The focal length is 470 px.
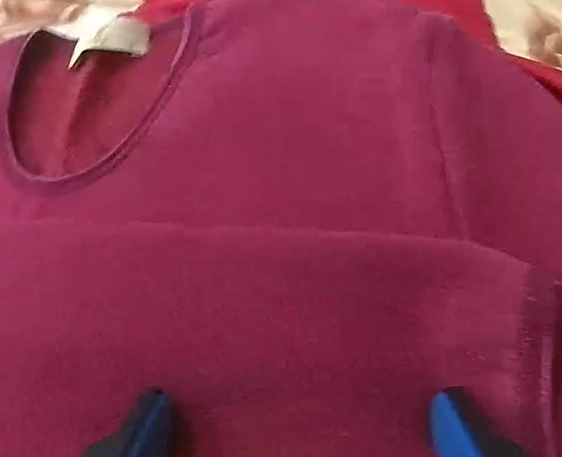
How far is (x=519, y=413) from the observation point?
0.304 feet

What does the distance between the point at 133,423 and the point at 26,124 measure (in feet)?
0.560

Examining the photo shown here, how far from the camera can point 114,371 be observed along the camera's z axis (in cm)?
11.2

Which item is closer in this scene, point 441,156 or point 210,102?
point 441,156

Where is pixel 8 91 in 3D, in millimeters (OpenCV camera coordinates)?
(-142, -74, 208)

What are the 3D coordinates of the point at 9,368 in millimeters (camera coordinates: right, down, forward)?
(-80, 39, 116)

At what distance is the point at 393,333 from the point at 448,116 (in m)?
0.072

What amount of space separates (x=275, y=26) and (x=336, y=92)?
0.168 feet

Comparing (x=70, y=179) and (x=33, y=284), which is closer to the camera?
(x=33, y=284)

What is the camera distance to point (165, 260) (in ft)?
0.421

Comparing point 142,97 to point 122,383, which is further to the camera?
point 142,97

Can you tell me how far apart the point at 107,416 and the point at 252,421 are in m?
0.038

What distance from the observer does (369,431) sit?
9.7cm

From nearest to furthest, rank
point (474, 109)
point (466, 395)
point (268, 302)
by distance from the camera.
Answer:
point (466, 395) → point (268, 302) → point (474, 109)

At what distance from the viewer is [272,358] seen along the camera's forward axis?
0.354ft

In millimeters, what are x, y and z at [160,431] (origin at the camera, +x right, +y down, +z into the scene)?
(-27, 44, 95)

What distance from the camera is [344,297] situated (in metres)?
0.114

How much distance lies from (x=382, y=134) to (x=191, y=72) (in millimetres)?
87

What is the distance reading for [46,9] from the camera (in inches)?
12.14

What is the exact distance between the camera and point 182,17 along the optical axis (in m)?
0.211

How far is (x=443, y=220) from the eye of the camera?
0.407ft

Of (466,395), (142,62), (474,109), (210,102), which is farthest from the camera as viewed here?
(142,62)

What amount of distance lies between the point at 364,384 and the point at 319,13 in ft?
0.477
